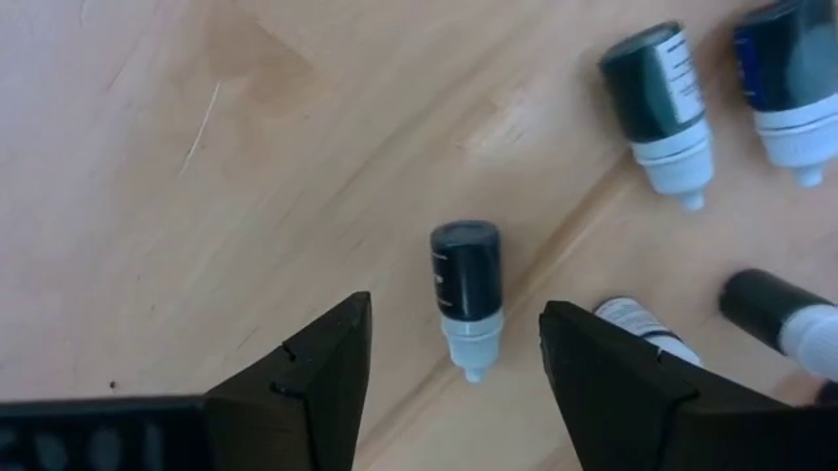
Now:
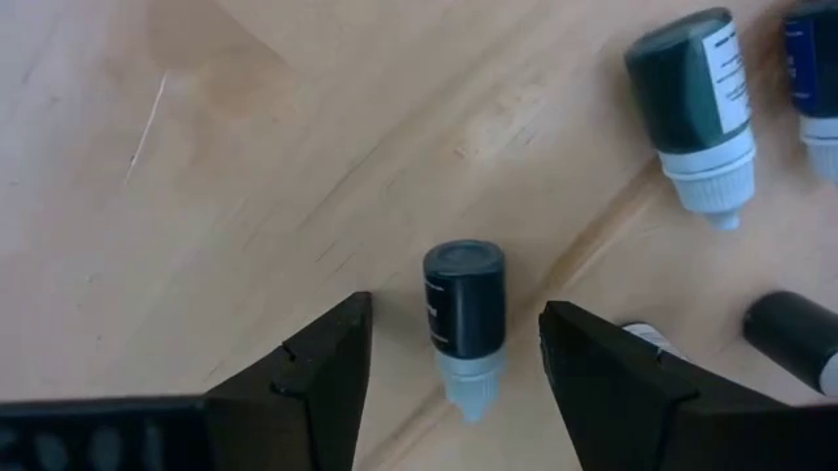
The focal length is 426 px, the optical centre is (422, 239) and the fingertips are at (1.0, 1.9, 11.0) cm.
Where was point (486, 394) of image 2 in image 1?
[487, 354]
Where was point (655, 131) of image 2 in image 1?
[625, 124]
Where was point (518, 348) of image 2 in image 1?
[516, 320]
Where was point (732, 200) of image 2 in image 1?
[694, 181]
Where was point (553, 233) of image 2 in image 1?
[542, 214]
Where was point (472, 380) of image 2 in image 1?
[474, 340]
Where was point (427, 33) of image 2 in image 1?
[430, 46]
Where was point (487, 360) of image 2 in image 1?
[487, 322]
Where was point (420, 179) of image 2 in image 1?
[427, 168]
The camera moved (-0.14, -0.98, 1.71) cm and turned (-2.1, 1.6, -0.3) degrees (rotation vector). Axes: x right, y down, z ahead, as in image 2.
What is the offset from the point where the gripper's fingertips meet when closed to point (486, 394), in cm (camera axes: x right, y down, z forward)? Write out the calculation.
Match in image 1: (487, 354)
Lens distortion: small
Corrected for the turn = (487, 354) rotated by (2.1, -1.6, 0.3) degrees = (474, 337)
Parallax in y = 337 − 394 = -57 px
Pixels from centre = 337 − 239 = 98 px
Depth = (focal length × move down − pixels from centre × move ahead) ÷ parallax = (426 × (-0.98) − 98 × 1.71) ÷ (-57) = (-417.48 − 167.58) ÷ (-57) = -585.06 ÷ (-57) = 10.3 cm
Right of the camera = (x − centre x) × depth ÷ focal length = (486 − 422) × 10.3 ÷ 426 = 1.5 cm
Down from the camera = (y − centre y) × depth ÷ focal length = (394 − 239) × 10.3 ÷ 426 = 3.7 cm
Offset = (right, down, depth) − fingertips = (1.5, 3.7, 10.3) − (1.0, 1.9, 11.0) = (0.5, 1.8, -0.7) cm
Is that point where the fingertips would close? maybe
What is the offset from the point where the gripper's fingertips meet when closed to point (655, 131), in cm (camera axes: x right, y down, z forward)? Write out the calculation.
Match in image 1: (625, 124)
Lens distortion: small
Corrected for the turn = (625, 124) rotated by (2.1, -1.6, 0.3) degrees = (613, 110)
Parallax in x = 613 − 655 = -42 px
Pixels from centre = 613 − 422 = 191 px
Depth = (focal length × move right − pixels from centre × move ahead) ÷ parallax = (426 × (-0.14) − 191 × 1.71) ÷ (-42) = (-59.64 − 326.61) ÷ (-42) = -386.25 ÷ (-42) = 9.2 cm
Right of the camera = (x − centre x) × depth ÷ focal length = (655 − 422) × 9.2 ÷ 426 = 5.0 cm
Down from the camera = (y − centre y) × depth ÷ focal length = (131 − 239) × 9.2 ÷ 426 = -2.3 cm
Offset = (right, down, depth) − fingertips = (5.0, -2.3, 9.2) − (1.0, 1.9, 11.0) = (4.0, -4.2, -1.8) cm
Is that point where the fingertips would close? no
